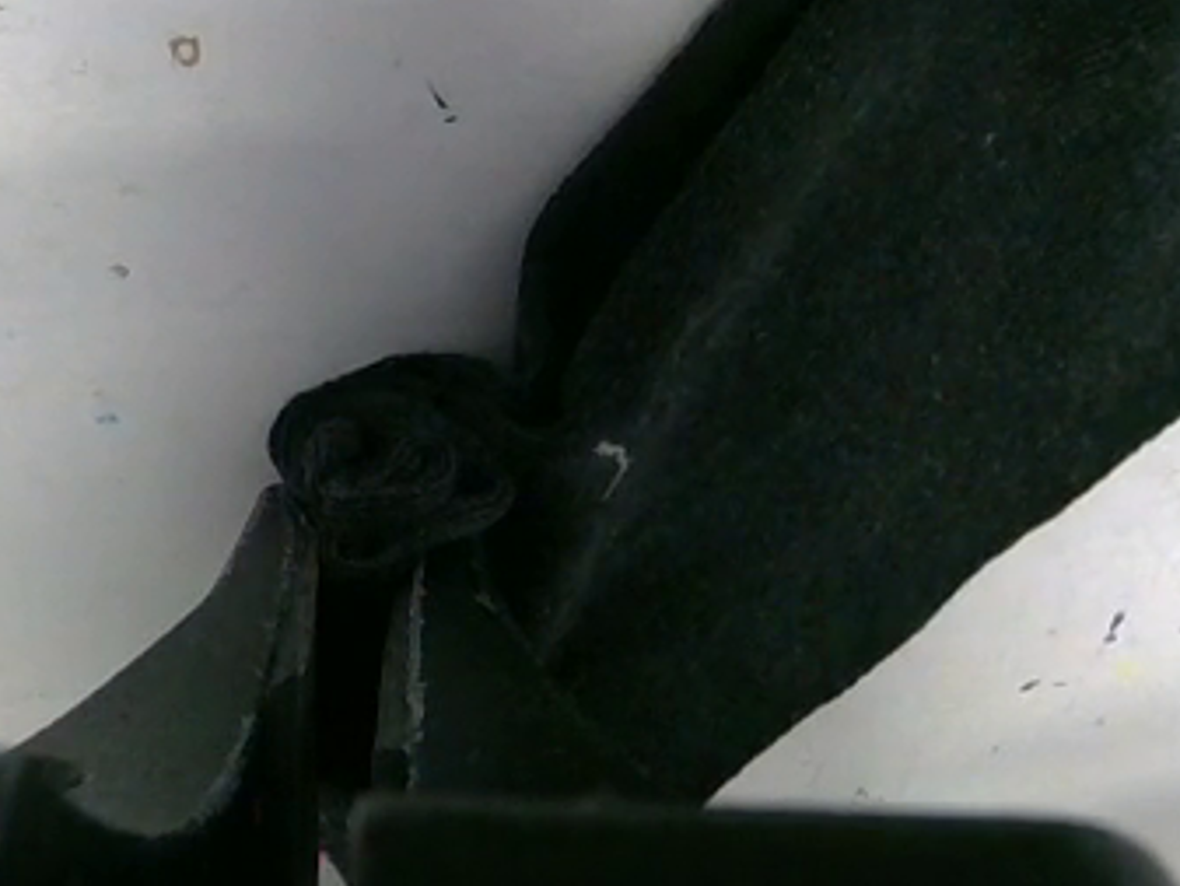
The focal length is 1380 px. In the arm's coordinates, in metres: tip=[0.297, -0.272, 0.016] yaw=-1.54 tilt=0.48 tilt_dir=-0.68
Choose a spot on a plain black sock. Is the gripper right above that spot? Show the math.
Plain black sock: pixel (1069, 180)
Where the gripper would land: (357, 482)
Gap right in the image ≈ 0.084 m
Gap up in the image ≈ 0.030 m
Image right, in the arm's axes = (cos(yaw), sin(yaw)) = (cos(-1.54), sin(-1.54)) = (0.031, -1.000)
Image up, in the arm's axes = (-sin(yaw), cos(yaw)) = (1.000, 0.031)
Move = gap right × image right + gap up × image up = 0.084 × (0.031, -1.000) + 0.030 × (1.000, 0.031) = (0.033, -0.083) m
Goal = tip + move = (0.297, -0.272) + (0.033, -0.083) = (0.330, -0.355) m
Length of the move = √(0.033² + (-0.083)²) = 0.089 m
Lined up (within 0.02 m)? 0.089 ≥ 0.02, so no
